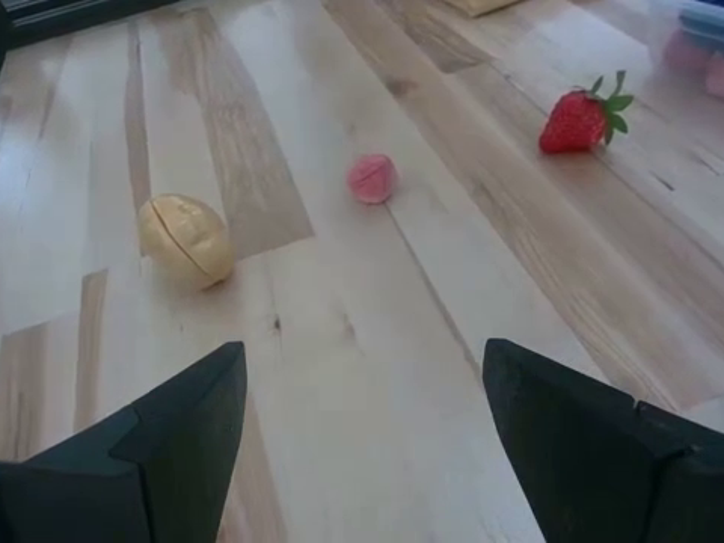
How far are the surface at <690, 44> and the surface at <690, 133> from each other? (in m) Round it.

0.05 metres

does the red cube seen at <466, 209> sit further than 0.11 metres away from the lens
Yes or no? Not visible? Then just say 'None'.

None

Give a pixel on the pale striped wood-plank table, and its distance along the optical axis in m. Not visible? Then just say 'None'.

<469, 326>, 0.23 metres

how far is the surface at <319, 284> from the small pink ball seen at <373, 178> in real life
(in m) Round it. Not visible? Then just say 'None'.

0.07 metres

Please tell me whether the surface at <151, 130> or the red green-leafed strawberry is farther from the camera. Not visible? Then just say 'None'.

the surface at <151, 130>

